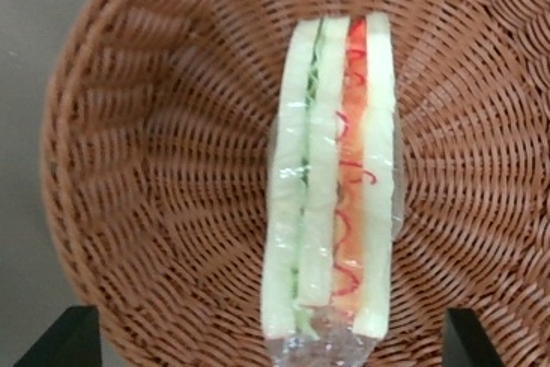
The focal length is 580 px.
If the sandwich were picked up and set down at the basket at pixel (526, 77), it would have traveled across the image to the right.
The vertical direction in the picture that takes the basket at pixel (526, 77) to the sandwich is down.
